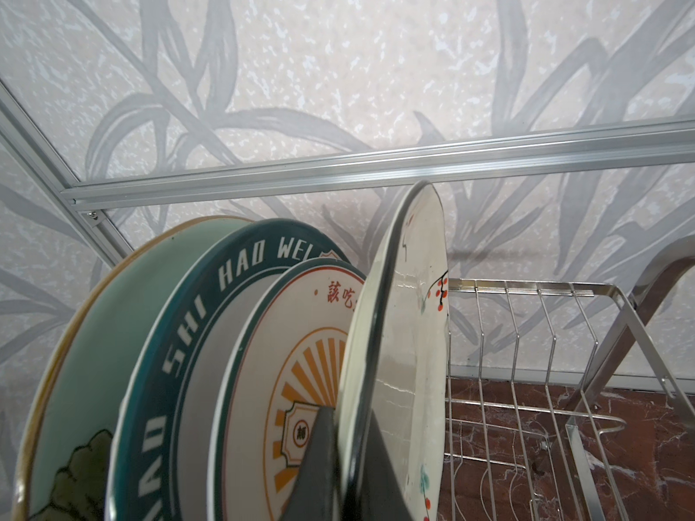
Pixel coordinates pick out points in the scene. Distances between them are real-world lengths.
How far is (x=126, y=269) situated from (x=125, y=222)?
17.96 inches

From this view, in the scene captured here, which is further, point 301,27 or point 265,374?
point 301,27

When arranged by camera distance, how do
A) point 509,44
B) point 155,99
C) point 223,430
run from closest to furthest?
1. point 223,430
2. point 509,44
3. point 155,99

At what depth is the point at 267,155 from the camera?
0.370 meters

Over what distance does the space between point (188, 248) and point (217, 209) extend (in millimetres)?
316

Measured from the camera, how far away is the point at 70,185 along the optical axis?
437 mm

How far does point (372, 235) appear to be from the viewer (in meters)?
0.420

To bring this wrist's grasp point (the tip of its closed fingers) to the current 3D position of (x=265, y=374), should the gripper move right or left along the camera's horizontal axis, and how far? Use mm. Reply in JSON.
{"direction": "left", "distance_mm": 38}

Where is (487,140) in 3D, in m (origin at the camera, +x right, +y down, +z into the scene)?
(0.148, -0.118, 0.304)

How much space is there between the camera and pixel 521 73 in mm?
272

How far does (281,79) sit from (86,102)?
0.260 meters

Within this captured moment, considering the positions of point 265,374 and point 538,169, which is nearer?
point 265,374

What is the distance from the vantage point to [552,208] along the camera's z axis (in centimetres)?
34.7

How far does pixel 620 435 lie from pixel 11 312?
870mm

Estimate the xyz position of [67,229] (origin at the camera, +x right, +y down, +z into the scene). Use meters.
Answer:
(-0.433, -0.046, 0.459)

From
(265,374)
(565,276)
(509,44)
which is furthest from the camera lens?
(565,276)

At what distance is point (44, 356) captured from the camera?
1.418ft

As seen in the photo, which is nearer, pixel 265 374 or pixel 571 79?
pixel 265 374

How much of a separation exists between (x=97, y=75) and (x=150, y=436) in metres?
0.423

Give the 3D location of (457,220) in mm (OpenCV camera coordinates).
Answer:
(144, -49, 381)

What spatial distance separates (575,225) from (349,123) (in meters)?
0.299

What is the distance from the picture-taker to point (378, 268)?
0.291 feet

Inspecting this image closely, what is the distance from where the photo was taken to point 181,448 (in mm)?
109

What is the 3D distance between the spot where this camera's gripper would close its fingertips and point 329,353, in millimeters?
90

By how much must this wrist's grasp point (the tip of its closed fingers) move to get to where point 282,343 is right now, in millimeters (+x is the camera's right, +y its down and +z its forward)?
(-33, -12, 53)

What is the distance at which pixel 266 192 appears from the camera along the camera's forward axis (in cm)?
38.1

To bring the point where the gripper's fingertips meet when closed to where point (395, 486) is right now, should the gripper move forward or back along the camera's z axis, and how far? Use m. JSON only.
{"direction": "back", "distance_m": 0.031}
